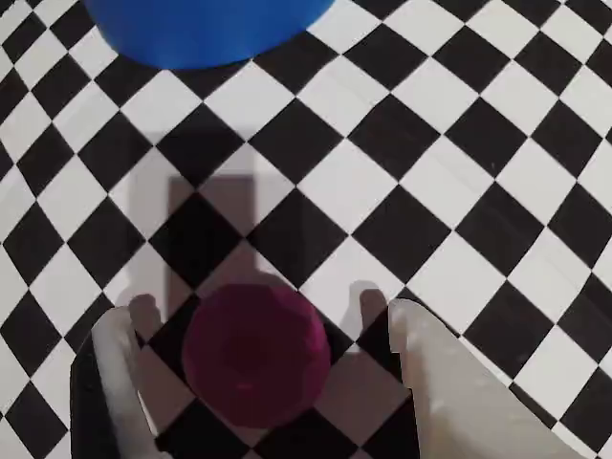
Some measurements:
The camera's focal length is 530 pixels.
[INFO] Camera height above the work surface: 0.135 metres
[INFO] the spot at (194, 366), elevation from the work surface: 0.026 metres
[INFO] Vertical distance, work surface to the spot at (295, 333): 0.027 metres
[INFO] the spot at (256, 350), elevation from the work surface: 0.030 metres
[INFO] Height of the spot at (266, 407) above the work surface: 0.025 metres
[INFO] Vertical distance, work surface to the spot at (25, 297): 0.000 metres
